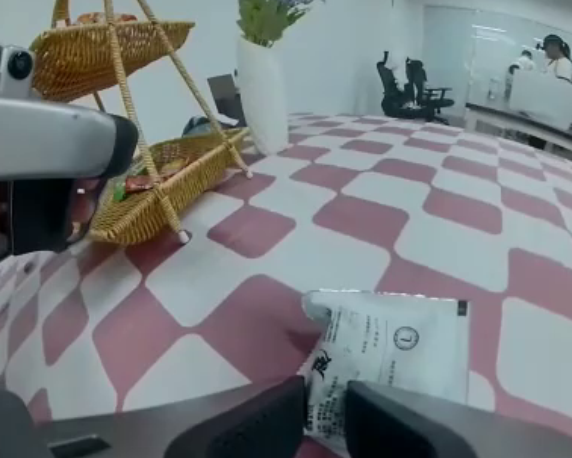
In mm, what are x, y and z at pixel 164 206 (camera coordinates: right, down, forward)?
(-115, -23, 210)

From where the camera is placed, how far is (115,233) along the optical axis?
0.556 ft

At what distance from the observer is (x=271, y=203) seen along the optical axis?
260mm

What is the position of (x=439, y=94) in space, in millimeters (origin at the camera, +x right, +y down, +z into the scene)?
(2409, -2350, 3058)

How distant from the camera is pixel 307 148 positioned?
0.401 m

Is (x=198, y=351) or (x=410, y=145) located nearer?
(x=198, y=351)

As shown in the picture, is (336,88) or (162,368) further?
(336,88)

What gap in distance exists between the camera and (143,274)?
0.669ft

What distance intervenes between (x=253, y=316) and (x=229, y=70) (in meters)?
1.584

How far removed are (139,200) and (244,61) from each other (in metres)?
0.256

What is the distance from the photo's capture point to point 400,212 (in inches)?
7.97

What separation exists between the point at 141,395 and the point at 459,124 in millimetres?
4673

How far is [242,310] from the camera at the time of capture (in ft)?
0.484

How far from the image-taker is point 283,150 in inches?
16.33

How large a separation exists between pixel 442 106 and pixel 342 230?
3.837 metres

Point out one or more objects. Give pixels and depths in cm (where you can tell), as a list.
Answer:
- checked tablecloth [498,244]: 14.4 cm
- white sachet [395,340]

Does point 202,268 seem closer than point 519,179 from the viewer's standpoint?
Yes

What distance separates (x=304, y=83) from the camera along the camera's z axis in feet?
5.992
